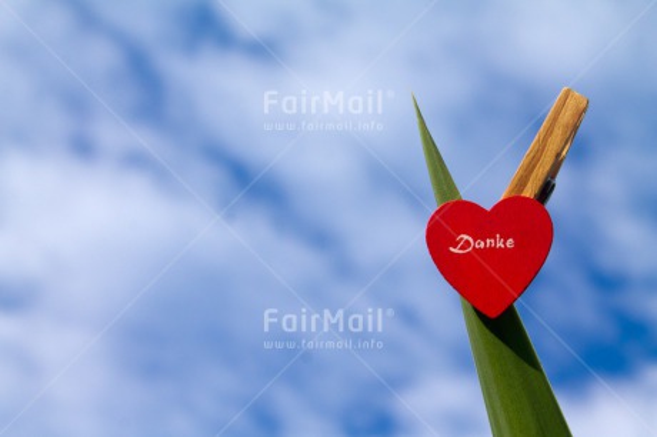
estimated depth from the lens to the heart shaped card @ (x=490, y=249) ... 19.6 cm
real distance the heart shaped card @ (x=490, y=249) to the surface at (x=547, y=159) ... 2.5 cm
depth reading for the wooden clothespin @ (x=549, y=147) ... 18.0 cm
